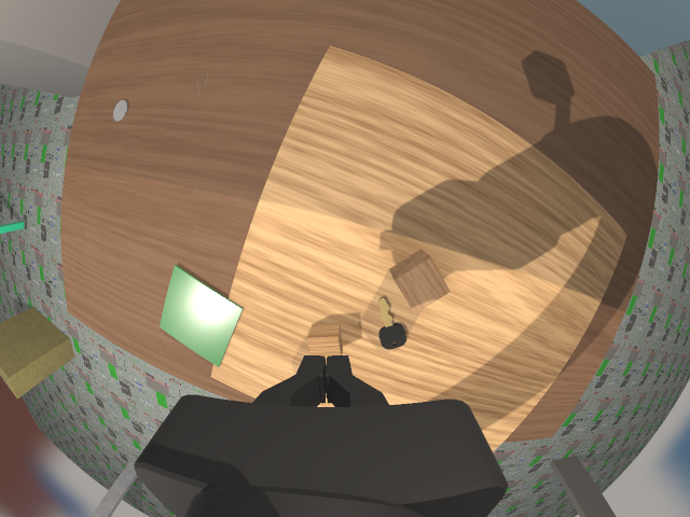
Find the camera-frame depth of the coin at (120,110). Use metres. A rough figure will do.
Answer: About 0.19 metres from the camera.
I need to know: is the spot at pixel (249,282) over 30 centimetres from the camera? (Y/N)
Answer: N
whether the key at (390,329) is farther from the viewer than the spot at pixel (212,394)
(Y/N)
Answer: N
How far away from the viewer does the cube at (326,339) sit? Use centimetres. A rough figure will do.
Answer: Its depth is about 21 centimetres.
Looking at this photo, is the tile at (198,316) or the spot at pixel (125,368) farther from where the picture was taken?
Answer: It would be the spot at pixel (125,368).
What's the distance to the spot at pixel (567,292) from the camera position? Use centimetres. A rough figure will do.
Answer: Looks like 22 centimetres.
